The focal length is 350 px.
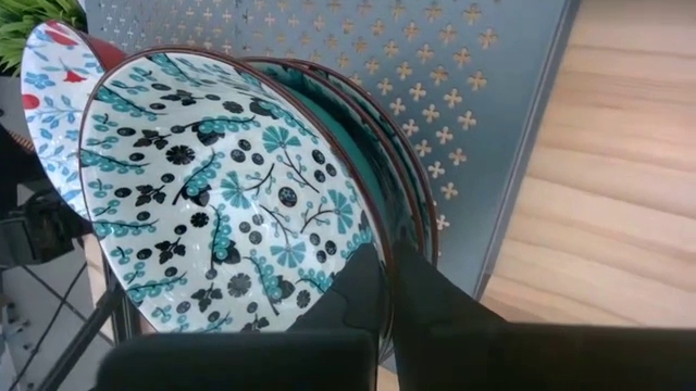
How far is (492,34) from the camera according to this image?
136mm

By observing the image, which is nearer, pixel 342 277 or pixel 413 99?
pixel 342 277

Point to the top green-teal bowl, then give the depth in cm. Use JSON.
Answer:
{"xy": [218, 196], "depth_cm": 17.1}

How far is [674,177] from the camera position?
239mm

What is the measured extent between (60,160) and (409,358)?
0.924 feet

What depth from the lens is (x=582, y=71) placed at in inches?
9.76

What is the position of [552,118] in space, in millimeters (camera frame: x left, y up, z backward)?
(-158, 60, -266)

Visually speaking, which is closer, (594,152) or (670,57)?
(670,57)

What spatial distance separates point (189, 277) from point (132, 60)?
0.099 m

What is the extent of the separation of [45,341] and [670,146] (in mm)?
5136

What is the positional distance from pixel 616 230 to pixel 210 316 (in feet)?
0.944

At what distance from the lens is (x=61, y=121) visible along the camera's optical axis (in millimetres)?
246

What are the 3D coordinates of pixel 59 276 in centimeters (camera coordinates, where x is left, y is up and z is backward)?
(251.3, -69.2, -307.0)

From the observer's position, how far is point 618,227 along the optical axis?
26.3cm

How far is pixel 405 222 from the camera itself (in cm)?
12.0

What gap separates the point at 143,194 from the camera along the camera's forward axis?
161 millimetres

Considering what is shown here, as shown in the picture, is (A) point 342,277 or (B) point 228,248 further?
(B) point 228,248

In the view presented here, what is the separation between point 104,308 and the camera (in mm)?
635
